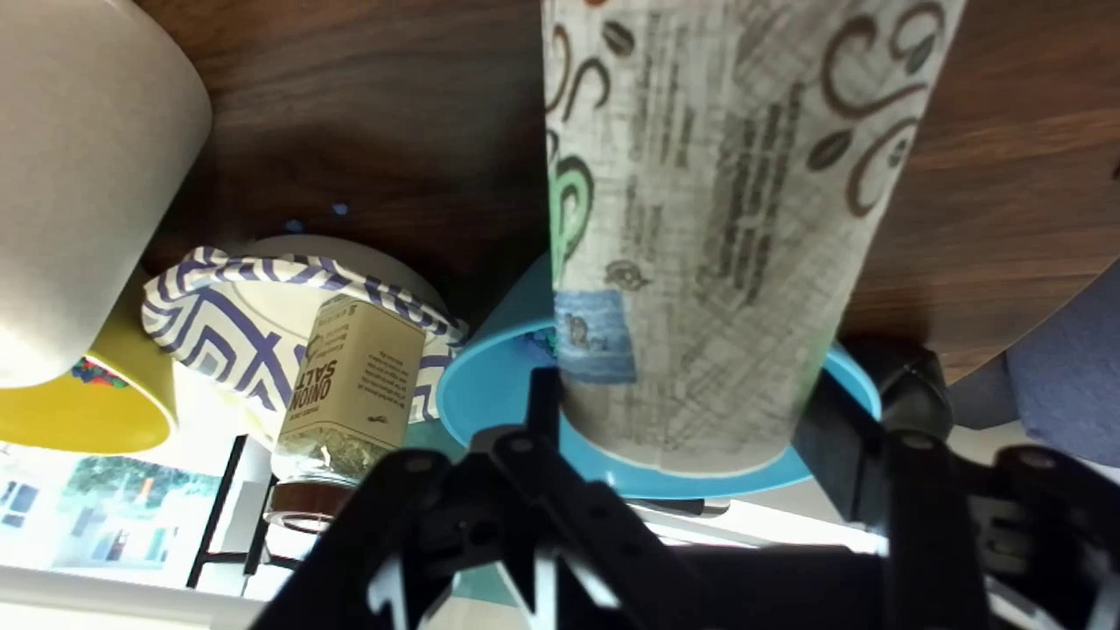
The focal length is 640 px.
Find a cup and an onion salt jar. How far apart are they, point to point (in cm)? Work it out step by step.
Cup: pixel (700, 263), depth ≈ 11.1 cm
Onion salt jar: pixel (354, 377), depth ≈ 27.5 cm
Offset across the image ≈ 11.8 cm
Depth offset = 27.5 - 11.1 = 16.4 cm
Straight-line distance = √(offset across the image² + depth offset²) = √(11.8² + 16.4²) = 20.2 cm
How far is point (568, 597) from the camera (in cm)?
9.9
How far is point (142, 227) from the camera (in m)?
0.204
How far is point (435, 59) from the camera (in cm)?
20.3
